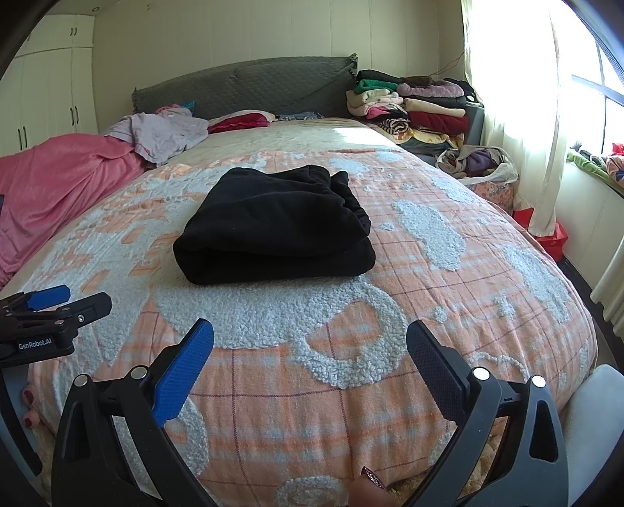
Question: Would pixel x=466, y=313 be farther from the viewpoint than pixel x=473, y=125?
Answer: nope

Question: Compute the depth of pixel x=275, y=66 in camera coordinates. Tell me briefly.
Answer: Pixel x=275, y=66 sits about 1.577 meters away.

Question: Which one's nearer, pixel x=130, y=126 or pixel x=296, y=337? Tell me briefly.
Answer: Pixel x=296, y=337 is closer.

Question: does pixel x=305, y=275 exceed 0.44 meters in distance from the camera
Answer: nope

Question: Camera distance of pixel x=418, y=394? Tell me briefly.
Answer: Maybe 0.142 meters.

